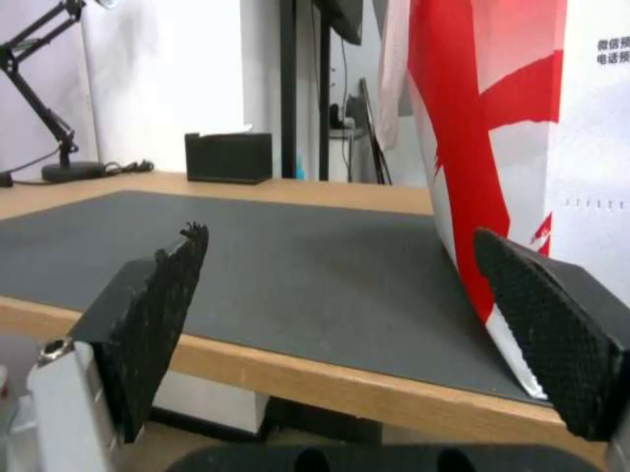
the black tissue box at pixel column 228, row 157 vs the spot at column 178, row 359 nearer: the spot at column 178, row 359
the spot at column 563, row 31 distance to camera: 186 mm
camera-to-spot at column 496, row 247 distance: 110 mm
depth gap the spot at column 200, row 38 vs the spot at column 272, row 267: 527 mm
shallower of the spot at column 340, row 63 and the spot at column 309, row 92: the spot at column 309, row 92
